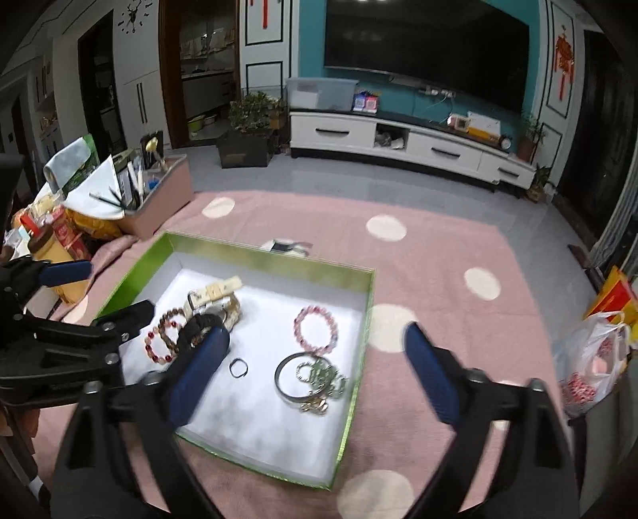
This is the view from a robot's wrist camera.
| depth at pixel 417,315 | 289 millimeters |
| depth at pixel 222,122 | 2868 millimeters |
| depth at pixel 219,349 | 100 millimeters |
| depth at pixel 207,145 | 2143 millimeters |
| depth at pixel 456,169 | 1528 millimeters |
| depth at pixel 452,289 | 320 millimeters |
